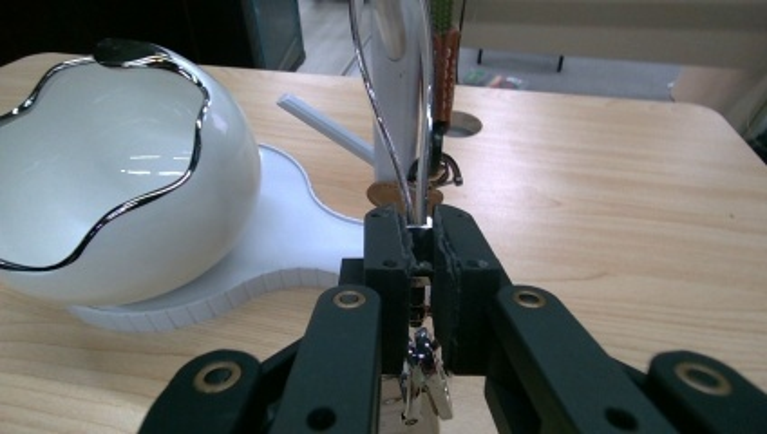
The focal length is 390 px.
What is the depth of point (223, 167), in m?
0.176
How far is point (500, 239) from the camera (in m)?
0.257
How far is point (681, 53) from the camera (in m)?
1.303
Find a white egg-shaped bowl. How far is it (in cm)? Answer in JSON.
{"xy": [131, 165], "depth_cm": 23.4}
